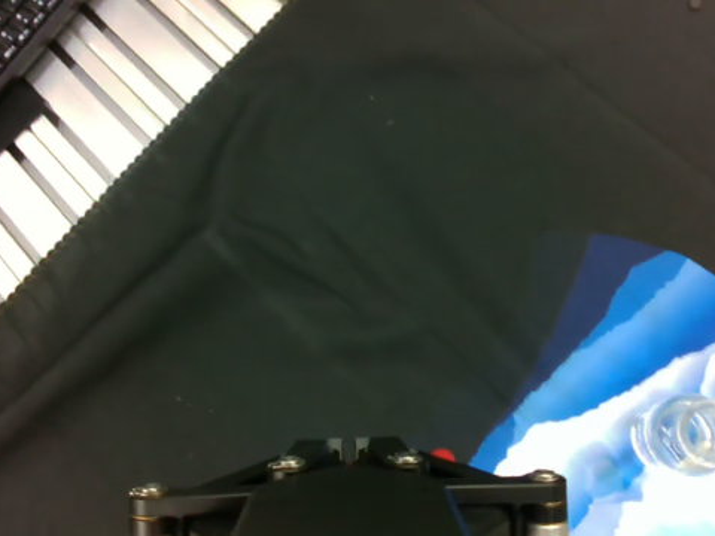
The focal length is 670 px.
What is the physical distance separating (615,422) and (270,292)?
9.67 inches

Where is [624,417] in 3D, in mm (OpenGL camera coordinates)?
(171, -96, -432)

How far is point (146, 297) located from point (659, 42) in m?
0.419

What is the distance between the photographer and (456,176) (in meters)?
0.491

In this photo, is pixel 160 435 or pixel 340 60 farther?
pixel 340 60

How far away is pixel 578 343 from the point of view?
0.449m

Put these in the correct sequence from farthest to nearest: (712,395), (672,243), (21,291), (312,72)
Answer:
(312,72)
(21,291)
(672,243)
(712,395)

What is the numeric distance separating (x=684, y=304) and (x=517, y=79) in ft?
0.659

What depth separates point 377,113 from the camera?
0.513 metres

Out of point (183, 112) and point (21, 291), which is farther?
point (183, 112)

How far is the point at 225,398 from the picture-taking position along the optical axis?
1.507 feet

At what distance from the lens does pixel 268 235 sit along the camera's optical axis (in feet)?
1.607

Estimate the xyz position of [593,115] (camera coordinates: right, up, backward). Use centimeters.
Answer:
(17.2, 11.1, -49.5)

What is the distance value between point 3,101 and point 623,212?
1.618ft

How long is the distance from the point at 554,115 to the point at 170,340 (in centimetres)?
32.2

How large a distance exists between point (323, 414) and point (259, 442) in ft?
0.153

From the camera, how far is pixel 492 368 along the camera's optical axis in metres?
0.449

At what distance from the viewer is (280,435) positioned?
0.449 metres

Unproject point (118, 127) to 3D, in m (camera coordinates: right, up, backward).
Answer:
(-0.190, 0.112, -0.536)

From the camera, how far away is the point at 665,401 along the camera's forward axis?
39.4 cm

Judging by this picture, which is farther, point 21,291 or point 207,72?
point 207,72

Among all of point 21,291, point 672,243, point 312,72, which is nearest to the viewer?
point 672,243

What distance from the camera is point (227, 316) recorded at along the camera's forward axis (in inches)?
18.70
